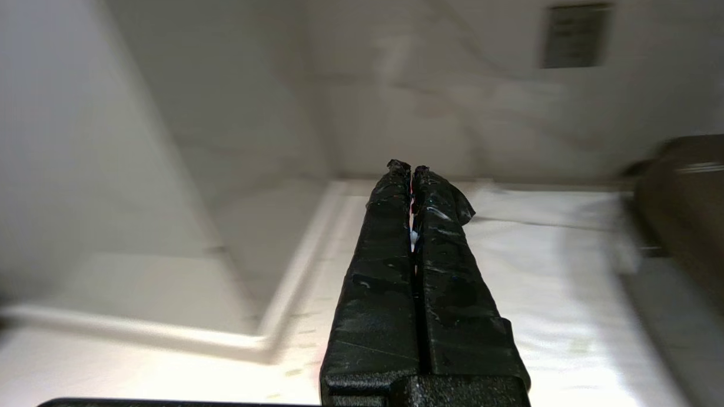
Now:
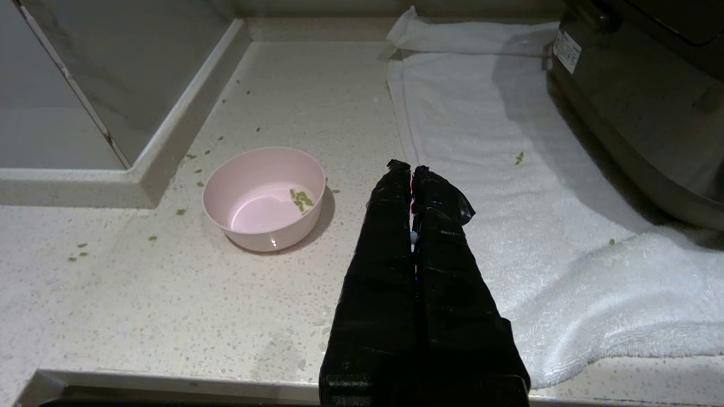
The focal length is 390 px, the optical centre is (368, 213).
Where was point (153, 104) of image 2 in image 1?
[280, 281]
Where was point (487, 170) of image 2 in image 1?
[550, 357]
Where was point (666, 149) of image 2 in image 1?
[716, 386]
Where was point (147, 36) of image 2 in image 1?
[281, 232]
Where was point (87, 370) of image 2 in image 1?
out of view
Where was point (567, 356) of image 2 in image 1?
out of view
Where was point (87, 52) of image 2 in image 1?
[246, 263]
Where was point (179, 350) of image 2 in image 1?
out of view
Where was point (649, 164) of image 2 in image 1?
[703, 392]
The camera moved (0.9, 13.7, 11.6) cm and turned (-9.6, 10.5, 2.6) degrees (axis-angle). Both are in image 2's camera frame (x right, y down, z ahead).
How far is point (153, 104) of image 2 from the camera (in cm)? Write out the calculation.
Same point in image 1: (280, 281)
Lens distortion: small
Corrected for the turn = (280, 281) rotated by (9.6, -10.5, -2.6) degrees = (205, 223)
Shift in y = 223 - 104 = 119 px
Pixels from centre = 223 - 213 = 10 px
Depth = (focal length * move down - pixels from centre * move ahead) / shift = (390 * 13.7 - 10 * 11.6) / 119 = (5343 - 116) / 119 = 5227 / 119 = 43.9 cm
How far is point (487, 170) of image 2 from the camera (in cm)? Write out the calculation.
Same point in image 1: (550, 357)
Lens distortion: small
Corrected for the turn = (550, 357) rotated by (9.6, -10.5, -2.6) degrees = (467, 274)
Shift in y = 274 - 170 = 104 px
Pixels from centre = 274 - 213 = 61 px
Depth = (focal length * move down - pixels from centre * move ahead) / shift = (390 * 13.7 - 61 * 11.6) / 104 = (5343 - 707.6) / 104 = 4635.4 / 104 = 44.6 cm
